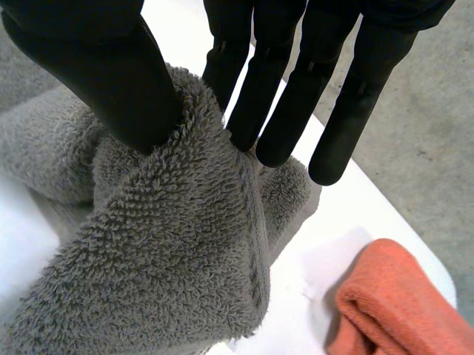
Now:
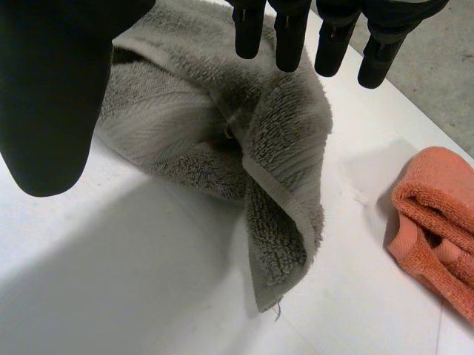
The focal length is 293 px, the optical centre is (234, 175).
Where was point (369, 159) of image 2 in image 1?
[323, 248]
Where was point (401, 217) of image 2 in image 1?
[343, 318]
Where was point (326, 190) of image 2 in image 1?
[275, 284]
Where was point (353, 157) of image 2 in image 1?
[307, 247]
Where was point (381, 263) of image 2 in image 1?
out of view
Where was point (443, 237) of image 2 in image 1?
[378, 345]
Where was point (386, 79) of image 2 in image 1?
[352, 160]
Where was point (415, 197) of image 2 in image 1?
[355, 301]
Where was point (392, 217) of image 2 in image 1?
[336, 314]
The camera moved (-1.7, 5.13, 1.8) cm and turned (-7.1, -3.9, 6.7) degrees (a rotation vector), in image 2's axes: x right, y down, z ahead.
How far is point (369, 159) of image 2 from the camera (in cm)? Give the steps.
Match in image 1: (323, 248)
Lens distortion: small
Without the rotation = (323, 248) rotated by (7.1, 3.9, -6.7) degrees = (349, 200)
Disparity in y = 200 − 159 = 41 px
Pixels from centre = 200 − 175 = 25 px
Depth = (focal length × move down − pixels from centre × move ahead) / disparity = (293 × 5.13 − 25 × 1.8) / 41 = (1503.09 − 45) / 41 = 1458.09 / 41 = 35.6 cm
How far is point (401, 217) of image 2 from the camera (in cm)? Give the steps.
Match in image 1: (343, 318)
Lens distortion: small
Without the rotation = (343, 318) rotated by (7.1, 3.9, -6.7) degrees = (374, 265)
Disparity in y = 265 − 217 = 48 px
Pixels from centre = 265 − 175 = 90 px
Depth = (focal length × move down − pixels from centre × move ahead) / disparity = (293 × 5.13 − 90 × 1.8) / 48 = (1503.09 − 162) / 48 = 1341.09 / 48 = 27.9 cm
